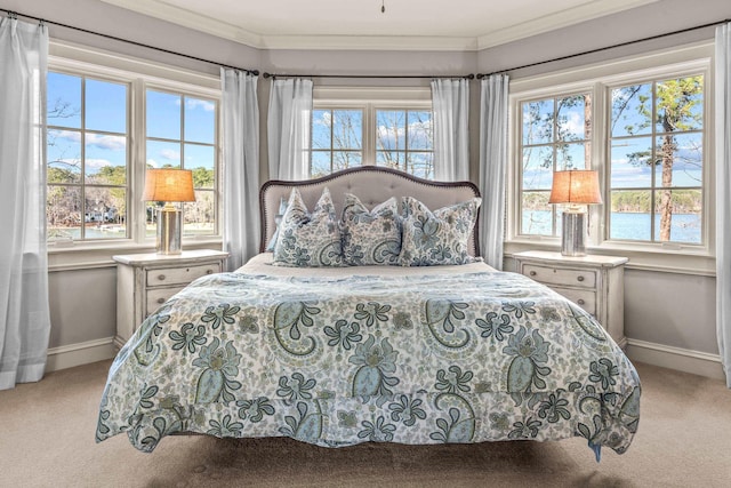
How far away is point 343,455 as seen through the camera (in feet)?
6.67

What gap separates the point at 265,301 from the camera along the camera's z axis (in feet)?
6.19

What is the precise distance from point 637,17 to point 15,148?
14.4ft

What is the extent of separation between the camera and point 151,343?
1734 millimetres

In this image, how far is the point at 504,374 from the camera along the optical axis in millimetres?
1759

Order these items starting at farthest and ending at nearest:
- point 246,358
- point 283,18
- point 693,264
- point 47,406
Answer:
point 283,18 > point 693,264 > point 47,406 > point 246,358

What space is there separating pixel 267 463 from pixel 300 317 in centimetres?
68

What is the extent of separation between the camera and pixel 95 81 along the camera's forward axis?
349cm

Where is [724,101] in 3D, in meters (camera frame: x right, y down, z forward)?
(2.31, -0.92, 2.98)

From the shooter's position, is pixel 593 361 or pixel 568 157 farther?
pixel 568 157

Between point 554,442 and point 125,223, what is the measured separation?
335cm

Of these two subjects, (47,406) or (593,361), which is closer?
(593,361)

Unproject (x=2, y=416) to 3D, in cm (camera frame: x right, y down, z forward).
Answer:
(-189, 90, 242)

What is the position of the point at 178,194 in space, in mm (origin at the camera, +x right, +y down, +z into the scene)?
(-1396, -367, 3471)

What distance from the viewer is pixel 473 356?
177 cm

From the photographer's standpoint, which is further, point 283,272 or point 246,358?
point 283,272

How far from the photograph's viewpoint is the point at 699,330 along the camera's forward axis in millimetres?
3215

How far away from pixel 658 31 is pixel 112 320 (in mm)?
4547

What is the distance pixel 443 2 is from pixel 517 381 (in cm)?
307

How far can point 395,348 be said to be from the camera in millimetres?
1769

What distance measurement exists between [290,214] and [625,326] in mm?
2682

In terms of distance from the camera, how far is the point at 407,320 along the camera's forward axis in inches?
71.4

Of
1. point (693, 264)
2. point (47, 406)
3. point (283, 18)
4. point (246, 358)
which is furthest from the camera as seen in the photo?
point (283, 18)
